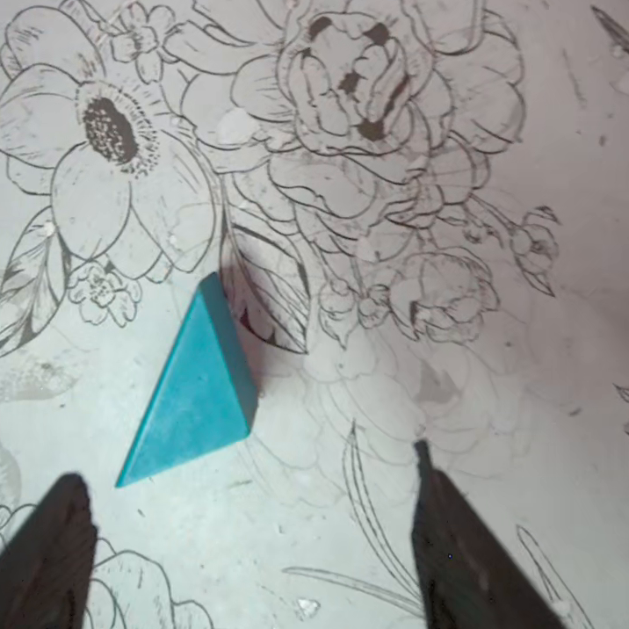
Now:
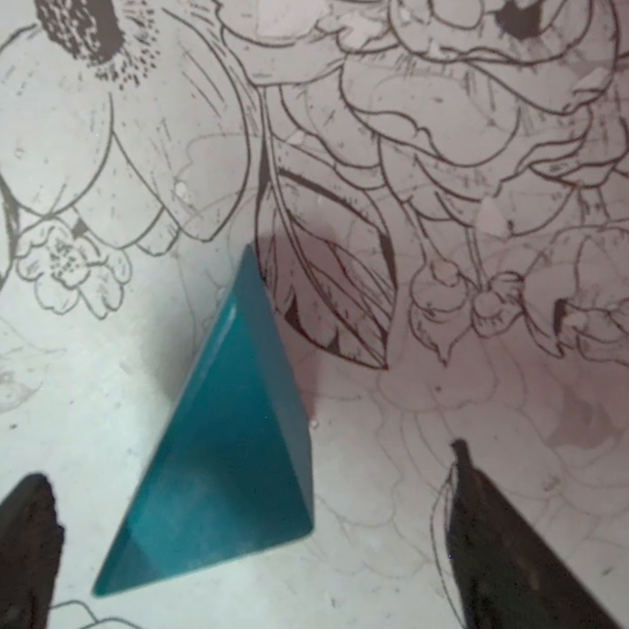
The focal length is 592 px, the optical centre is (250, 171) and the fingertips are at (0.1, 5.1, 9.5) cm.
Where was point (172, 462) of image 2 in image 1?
[159, 404]
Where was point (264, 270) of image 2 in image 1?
[226, 289]
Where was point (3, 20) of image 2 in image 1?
[66, 139]
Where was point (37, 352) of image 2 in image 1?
[79, 352]
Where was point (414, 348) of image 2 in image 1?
[323, 338]
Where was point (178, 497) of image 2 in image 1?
[167, 417]
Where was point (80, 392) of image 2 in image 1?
[107, 378]
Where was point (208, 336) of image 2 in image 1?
[184, 315]
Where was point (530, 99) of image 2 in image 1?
[382, 176]
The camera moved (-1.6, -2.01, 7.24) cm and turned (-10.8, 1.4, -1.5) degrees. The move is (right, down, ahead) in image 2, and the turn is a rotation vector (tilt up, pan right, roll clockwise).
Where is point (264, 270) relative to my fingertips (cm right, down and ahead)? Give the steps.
Match in image 1: (226, 289)
Lens distortion: small
Without the rotation = (226, 289) rotated by (10.8, -1.4, 1.5) degrees = (210, 175)
Parallax in y = 175 − 270 = -95 px
Pixels from centre = 175 − 171 = 4 px
Depth = (focal length × move down − pixels from centre × move ahead) / parallax = (592 × (-2.01) − 4 × 7.24) / (-95) = (-1189.92 − 28.96) / (-95) = -1218.88 / (-95) = 12.8 cm
Right of the camera = (x − centre x) × depth / focal length = (264 − 250) × 12.8 / 592 = 0.3 cm
Down from the camera = (y − centre y) × depth / focal length = (270 − 171) × 12.8 / 592 = 2.1 cm
From the fingertips = (right, down, depth) − fingertips = (0.3, 2.1, 12.8) − (0.1, 5.1, 9.5) = (0.2, -3.0, 3.3) cm
Between the fingers? no
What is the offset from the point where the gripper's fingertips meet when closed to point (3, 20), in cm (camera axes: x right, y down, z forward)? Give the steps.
Match in image 1: (66, 139)
Lens distortion: small
Without the rotation = (66, 139) rotated by (10.8, -1.4, 1.5) degrees = (47, 19)
Parallax in x = 47 − 3 = 44 px
Pixels from centre = 47 − 250 = -203 px
Depth = (focal length × move right − pixels from centre × move ahead) / parallax = (592 × (-1.6) − (-203) × 7.24) / 44 = (-947.2 − (-1469.72)) / 44 = 522.52 / 44 = 11.9 cm
Right of the camera ≈ -5.0 cm
Down from the camera ≈ -2.8 cm
From the fingertips = (right, down, depth) − fingertips = (-5.0, -2.8, 11.9) − (0.1, 5.1, 9.5) = (-5.1, -7.9, 2.4) cm
Between the fingers? no
